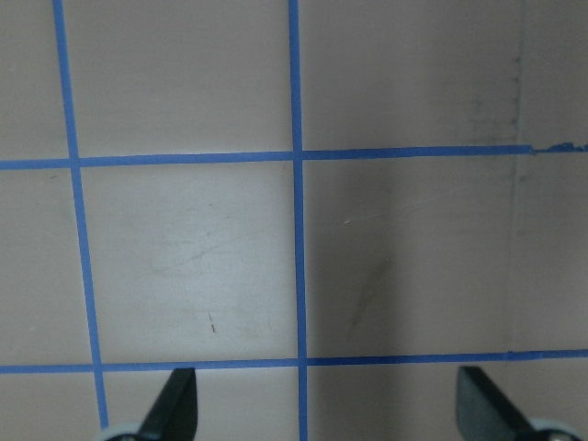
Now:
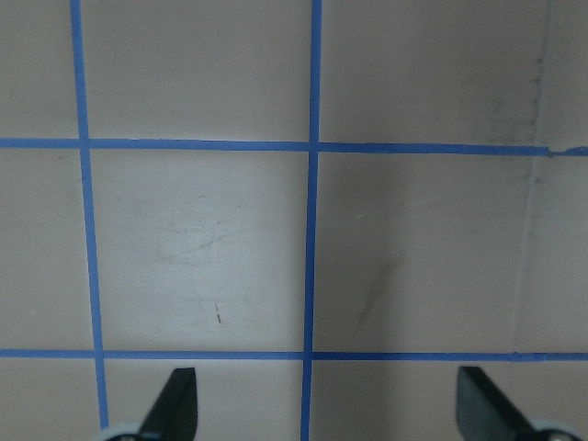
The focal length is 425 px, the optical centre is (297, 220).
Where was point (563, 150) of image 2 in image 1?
[547, 147]
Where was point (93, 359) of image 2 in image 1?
[92, 373]
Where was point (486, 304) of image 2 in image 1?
[478, 304]
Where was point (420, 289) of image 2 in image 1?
[411, 292]
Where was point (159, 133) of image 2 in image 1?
[146, 149]
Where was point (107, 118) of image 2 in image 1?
[96, 136]
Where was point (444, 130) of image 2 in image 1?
[426, 133]
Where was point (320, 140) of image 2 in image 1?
[303, 148]
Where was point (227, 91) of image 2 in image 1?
[210, 105]
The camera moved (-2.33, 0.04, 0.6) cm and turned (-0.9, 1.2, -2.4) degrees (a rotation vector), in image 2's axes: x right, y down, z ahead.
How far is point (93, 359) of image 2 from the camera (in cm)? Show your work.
Same point in image 1: (92, 373)
Lens distortion: small
Corrected for the turn = (92, 373) rotated by (0.9, -1.2, 2.4) degrees = (76, 358)
Shift in x = 76 - 93 = -17 px
Pixels from centre = 76 - 297 = -221 px
Depth = (focal length * move right - pixels from centre * move ahead) / shift = (425 * (-2.33) - (-221) * 0.6) / (-17) = (-990.25 - (-132.6)) / (-17) = -857.65 / (-17) = 50.4 cm
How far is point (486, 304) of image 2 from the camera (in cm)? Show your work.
Same point in image 1: (478, 304)
Lens distortion: small
Corrected for the turn = (478, 304) rotated by (0.9, -1.2, 2.4) degrees = (464, 304)
Shift in x = 464 - 486 = -22 px
Pixels from centre = 464 - 297 = 167 px
Depth = (focal length * move right - pixels from centre * move ahead) / shift = (425 * (-2.33) - 167 * 0.6) / (-22) = (-990.25 - 100.2) / (-22) = -1090.45 / (-22) = 49.6 cm
